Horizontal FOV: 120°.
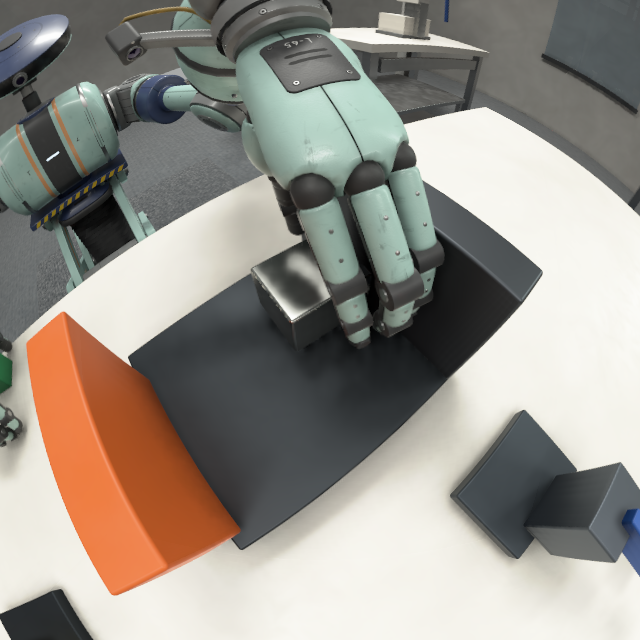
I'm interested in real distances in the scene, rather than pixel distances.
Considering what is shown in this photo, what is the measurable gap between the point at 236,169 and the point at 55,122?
1458mm

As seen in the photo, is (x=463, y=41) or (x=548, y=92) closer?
(x=548, y=92)

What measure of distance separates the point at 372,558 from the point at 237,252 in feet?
0.954

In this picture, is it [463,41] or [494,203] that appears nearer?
[494,203]

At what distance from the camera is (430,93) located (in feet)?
3.703

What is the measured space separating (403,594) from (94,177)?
34.28 inches

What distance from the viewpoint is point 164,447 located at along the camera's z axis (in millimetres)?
135

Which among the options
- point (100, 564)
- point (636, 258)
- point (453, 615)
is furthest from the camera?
point (636, 258)

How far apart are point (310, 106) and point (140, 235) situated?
0.653m

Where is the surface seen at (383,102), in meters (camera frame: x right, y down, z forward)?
(0.026, -0.091, 0.103)

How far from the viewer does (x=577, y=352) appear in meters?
0.234

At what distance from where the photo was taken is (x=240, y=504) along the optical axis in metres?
0.152

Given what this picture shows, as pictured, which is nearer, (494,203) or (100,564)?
(100,564)

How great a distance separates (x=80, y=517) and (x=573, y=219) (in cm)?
59.6

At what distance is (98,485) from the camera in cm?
7.3

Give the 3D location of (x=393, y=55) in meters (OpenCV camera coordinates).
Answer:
(1.176, -4.231, 3.491)

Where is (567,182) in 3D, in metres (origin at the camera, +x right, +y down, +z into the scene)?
(0.468, -0.260, 0.402)

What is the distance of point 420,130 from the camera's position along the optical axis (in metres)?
0.446

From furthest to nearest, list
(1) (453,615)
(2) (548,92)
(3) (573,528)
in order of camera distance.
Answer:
(2) (548,92), (1) (453,615), (3) (573,528)

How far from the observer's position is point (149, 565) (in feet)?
0.202

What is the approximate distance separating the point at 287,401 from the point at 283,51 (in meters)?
0.190

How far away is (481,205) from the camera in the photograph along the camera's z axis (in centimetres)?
33.9

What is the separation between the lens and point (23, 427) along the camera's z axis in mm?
193
